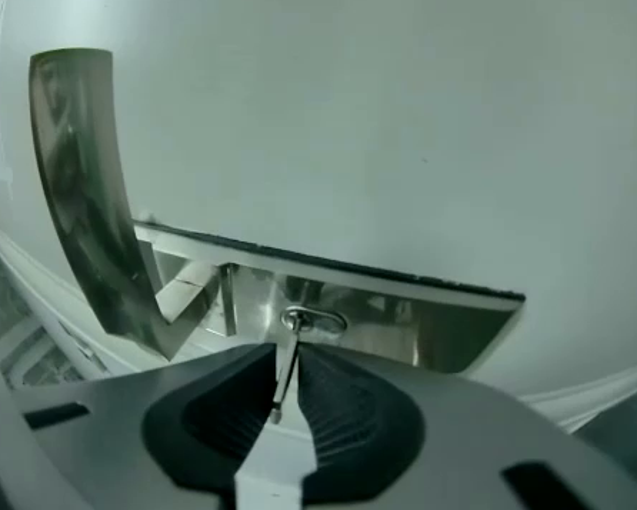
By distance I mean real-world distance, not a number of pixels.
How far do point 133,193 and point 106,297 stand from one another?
77 millimetres

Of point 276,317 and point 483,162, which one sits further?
point 276,317

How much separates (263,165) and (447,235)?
0.094m

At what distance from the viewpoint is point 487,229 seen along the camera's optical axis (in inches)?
3.72

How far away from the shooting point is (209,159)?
9.2cm

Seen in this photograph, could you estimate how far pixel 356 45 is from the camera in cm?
6.3

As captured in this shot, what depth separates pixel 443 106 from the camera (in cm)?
7.2

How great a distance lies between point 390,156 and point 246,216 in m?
0.074

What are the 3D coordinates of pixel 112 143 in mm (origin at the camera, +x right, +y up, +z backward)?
(-74, 40, -51)

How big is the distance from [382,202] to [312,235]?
0.037m

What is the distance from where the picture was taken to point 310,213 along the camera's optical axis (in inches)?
3.99

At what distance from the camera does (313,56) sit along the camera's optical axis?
67mm

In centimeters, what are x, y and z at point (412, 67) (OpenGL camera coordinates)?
(3.9, 7.3, -6.6)

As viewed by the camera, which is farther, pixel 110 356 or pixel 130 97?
pixel 110 356

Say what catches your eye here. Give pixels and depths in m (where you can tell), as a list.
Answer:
- thin metal key (287, 370)
- steel lock plate (416, 326): 0.120 m
- lock cylinder (314, 320): 0.134 m

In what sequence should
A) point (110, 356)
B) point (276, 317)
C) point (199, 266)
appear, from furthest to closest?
point (110, 356), point (276, 317), point (199, 266)

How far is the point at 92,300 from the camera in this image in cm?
6.2

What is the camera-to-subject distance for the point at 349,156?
0.087 metres
